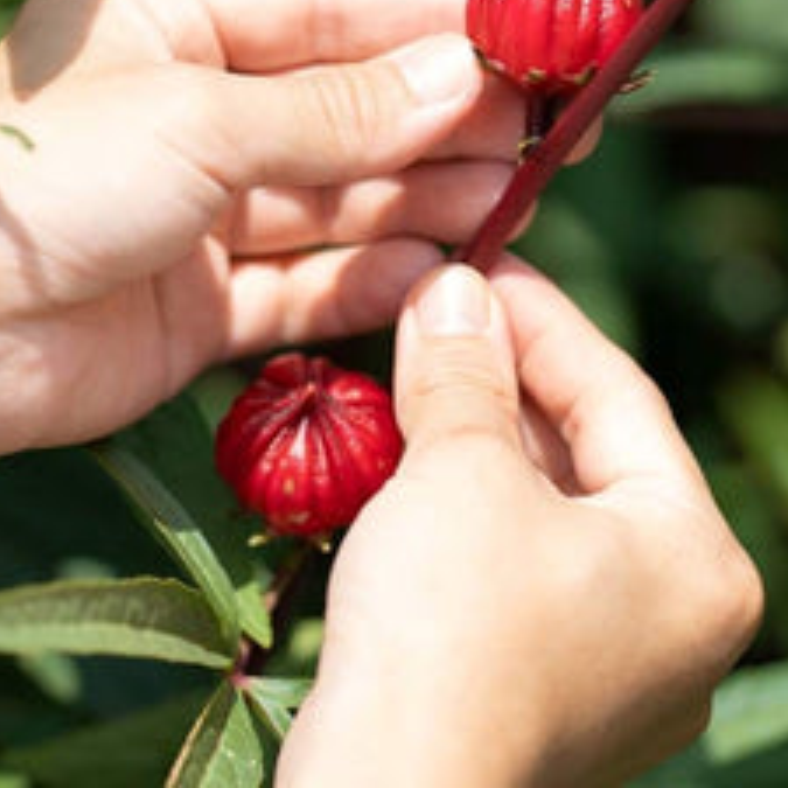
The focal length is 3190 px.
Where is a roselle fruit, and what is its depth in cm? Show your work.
Position in the image: (306, 446)
Opposite edges: (236, 492), (386, 394)
Size in the image = √((386 - 236)² + (492 - 394)²) = 179 px
Physical size ≈ 3.7 cm
Depth = focal length × physical size / size in the image = 3190 × 3.7 / 179 = 65.9 cm
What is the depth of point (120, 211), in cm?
63.9
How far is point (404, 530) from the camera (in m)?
0.62
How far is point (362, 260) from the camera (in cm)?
73.0
